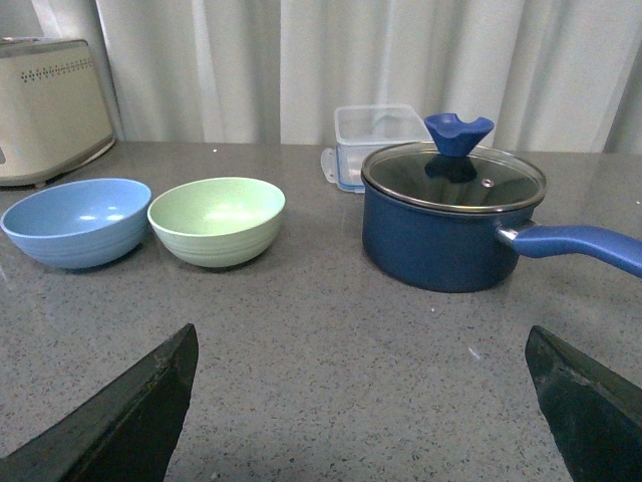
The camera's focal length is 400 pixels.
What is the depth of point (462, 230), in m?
0.325
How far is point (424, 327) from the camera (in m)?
0.327
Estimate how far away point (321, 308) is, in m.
0.347
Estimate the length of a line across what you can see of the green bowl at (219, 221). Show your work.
Physical span ≈ 12.3 cm
Opposite edges: (150, 222), (280, 222)
Span in pixels = 280 - 150 = 130 px
